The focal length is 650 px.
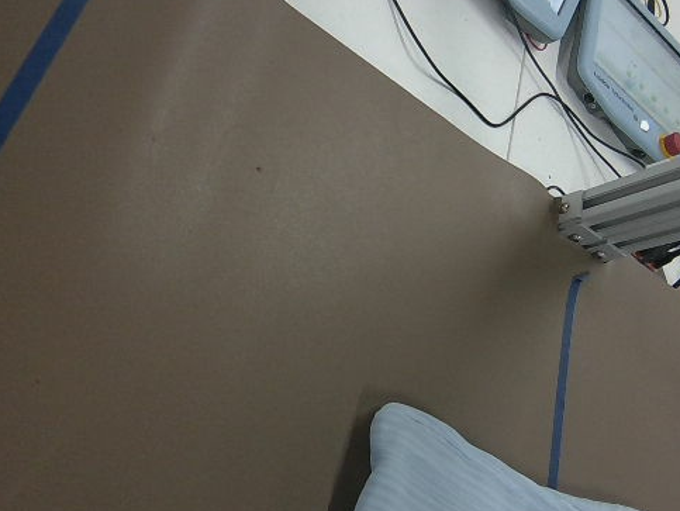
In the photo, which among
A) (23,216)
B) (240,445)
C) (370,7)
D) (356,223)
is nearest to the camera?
(23,216)

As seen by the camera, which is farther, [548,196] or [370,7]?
[370,7]

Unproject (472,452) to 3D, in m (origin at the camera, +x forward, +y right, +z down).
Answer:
(0.416, 0.084, 0.125)

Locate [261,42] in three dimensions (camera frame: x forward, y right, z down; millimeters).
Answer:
(394, -47, -128)

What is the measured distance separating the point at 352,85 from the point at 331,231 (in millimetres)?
105

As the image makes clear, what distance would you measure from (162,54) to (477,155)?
9.42 inches

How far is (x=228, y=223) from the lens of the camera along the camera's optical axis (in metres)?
0.35

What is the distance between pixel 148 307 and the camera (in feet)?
1.05

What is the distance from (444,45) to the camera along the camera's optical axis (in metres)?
0.66

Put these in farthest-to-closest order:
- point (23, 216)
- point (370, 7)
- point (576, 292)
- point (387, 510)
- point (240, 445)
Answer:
1. point (370, 7)
2. point (576, 292)
3. point (387, 510)
4. point (240, 445)
5. point (23, 216)

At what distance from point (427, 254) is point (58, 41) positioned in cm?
24.6

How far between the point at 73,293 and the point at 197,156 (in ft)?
0.32

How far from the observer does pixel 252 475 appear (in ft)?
1.09

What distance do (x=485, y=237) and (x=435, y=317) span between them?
0.270 ft

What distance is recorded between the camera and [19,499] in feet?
0.90

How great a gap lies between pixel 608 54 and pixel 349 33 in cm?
38.6

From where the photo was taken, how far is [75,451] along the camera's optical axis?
11.40 inches

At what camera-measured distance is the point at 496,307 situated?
0.46m

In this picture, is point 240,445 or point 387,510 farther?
point 387,510

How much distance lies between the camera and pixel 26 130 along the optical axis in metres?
0.31

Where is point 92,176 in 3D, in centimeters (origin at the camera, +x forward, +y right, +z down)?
(32.0, -11.8, -3.8)

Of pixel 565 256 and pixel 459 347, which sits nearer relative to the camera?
pixel 459 347

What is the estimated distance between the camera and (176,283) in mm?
332
